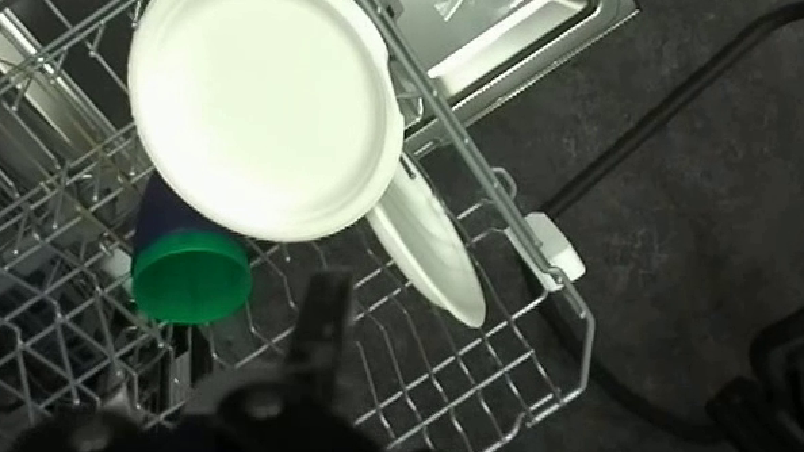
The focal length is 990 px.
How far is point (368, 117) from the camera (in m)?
0.588
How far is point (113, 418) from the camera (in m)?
0.112
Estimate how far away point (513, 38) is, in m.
1.109
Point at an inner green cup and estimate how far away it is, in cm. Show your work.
Position in the image: (192, 268)
Edges: (131, 276), (251, 276)
Size in pixels = 251 - 131 = 120 px
True size ~ 7.7 cm
Depth = focal length * true size / size in pixels = 990 * 7.7 / 120 = 63.5 cm
